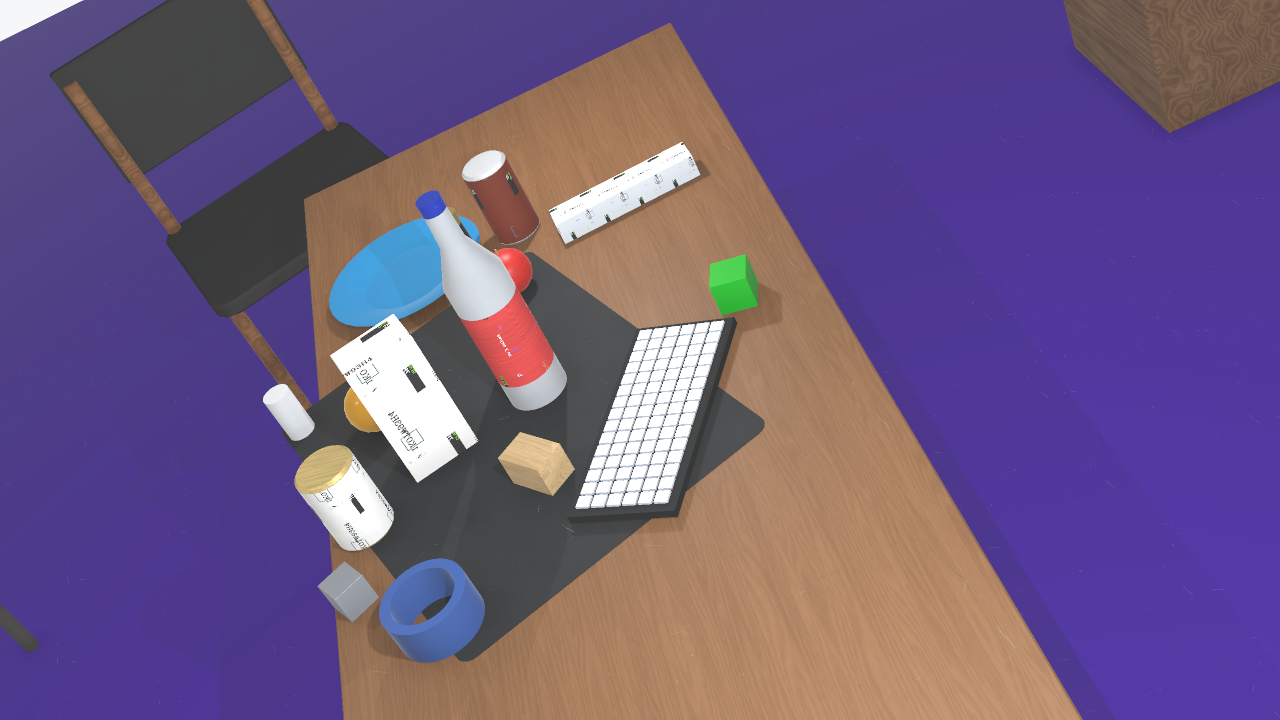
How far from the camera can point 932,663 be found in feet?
4.471

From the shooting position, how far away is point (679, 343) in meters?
1.811

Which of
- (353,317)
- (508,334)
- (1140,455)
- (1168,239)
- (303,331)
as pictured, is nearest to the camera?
(508,334)

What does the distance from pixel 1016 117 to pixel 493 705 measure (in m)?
1.967

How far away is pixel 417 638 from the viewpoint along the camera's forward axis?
1.579 m

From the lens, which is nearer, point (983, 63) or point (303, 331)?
point (983, 63)

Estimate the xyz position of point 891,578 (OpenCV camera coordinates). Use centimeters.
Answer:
(23.9, 20.7, 145.1)

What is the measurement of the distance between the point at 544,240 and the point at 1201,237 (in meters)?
1.194

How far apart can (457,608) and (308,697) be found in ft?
3.780

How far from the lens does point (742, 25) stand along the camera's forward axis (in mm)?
3782

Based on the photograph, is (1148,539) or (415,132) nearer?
(1148,539)

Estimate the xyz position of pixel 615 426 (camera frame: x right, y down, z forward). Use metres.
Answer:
(-0.028, 0.076, 1.744)

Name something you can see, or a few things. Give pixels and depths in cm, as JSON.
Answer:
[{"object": "plate", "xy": [392, 276], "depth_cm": 220.4}]

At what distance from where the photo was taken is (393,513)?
5.910 feet

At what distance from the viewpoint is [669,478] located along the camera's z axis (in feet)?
5.398

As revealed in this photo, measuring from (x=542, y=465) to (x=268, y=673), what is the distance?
122.4cm

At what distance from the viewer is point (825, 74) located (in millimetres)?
3464

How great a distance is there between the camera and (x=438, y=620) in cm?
157.5
